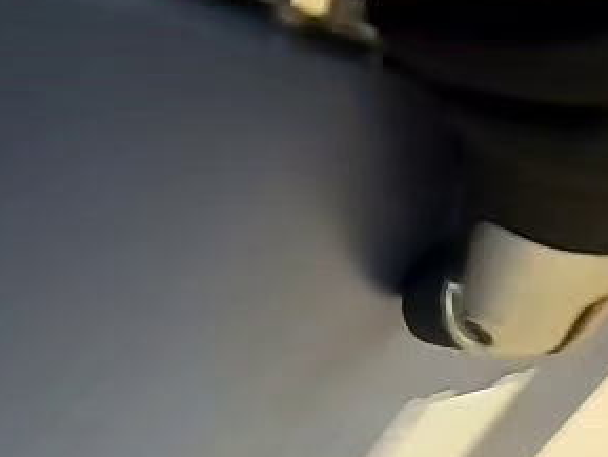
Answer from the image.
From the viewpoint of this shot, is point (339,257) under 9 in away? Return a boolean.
true
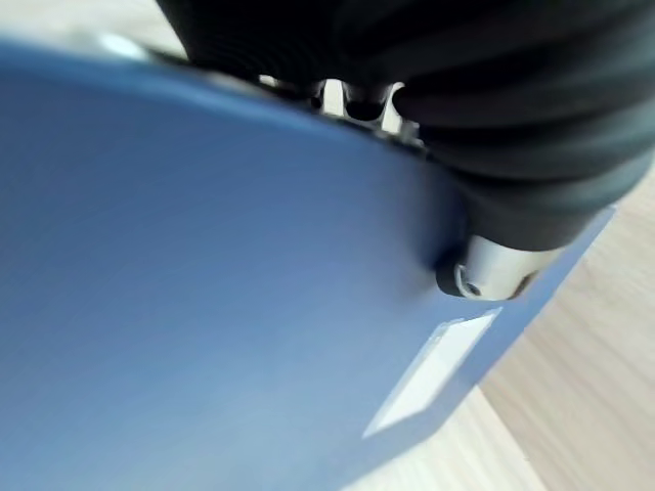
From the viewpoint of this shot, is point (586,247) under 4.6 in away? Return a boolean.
false
